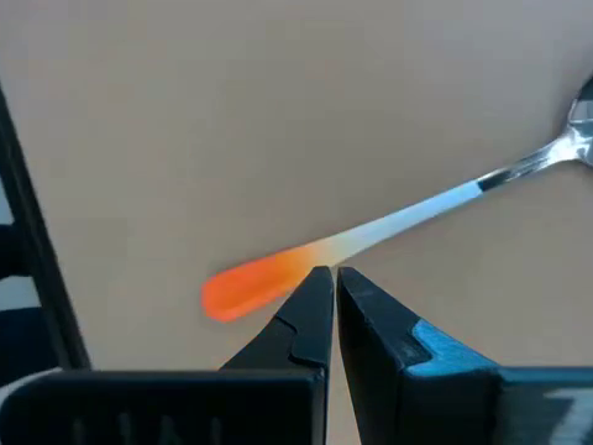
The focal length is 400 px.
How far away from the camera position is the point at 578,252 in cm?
11.3

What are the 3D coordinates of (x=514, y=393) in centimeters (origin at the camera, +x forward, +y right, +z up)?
(3.5, 1.9, -1.5)

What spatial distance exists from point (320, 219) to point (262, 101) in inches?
1.85

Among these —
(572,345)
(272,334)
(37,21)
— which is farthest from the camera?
(37,21)

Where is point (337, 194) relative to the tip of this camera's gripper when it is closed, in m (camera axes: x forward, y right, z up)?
(0.028, 0.001, 0.028)

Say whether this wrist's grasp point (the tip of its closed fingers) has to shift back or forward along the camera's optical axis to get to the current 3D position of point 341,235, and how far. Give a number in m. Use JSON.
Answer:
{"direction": "forward", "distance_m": 0.029}

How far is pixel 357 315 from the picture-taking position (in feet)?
0.263

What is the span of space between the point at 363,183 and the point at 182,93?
0.261 feet

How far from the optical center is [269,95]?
0.143 m

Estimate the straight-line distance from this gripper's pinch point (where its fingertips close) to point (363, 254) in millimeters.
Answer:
29

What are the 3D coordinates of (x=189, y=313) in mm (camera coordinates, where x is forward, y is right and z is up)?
(163, -43, -37)

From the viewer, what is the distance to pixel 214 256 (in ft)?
0.514

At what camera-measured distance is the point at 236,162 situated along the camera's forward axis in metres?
0.150

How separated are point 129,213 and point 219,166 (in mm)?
48

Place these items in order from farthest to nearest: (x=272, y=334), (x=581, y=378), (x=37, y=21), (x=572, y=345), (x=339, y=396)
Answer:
(x=37, y=21), (x=339, y=396), (x=572, y=345), (x=272, y=334), (x=581, y=378)

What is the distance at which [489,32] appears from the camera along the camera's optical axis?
0.383 ft

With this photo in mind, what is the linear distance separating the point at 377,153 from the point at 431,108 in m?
0.022

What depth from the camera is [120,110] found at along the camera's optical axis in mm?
168

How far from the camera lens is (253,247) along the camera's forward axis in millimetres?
150

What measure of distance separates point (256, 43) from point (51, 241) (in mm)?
131

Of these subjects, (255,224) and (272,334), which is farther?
(255,224)

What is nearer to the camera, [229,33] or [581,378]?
[581,378]

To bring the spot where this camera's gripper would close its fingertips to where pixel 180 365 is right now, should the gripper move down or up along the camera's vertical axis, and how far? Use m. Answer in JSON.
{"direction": "down", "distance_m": 0.040}

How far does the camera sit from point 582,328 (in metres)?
0.114

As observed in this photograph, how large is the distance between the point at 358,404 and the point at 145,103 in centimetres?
13.9

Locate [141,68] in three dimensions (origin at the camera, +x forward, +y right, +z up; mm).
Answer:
(162, -62, 62)

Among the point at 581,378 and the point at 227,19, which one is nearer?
the point at 581,378
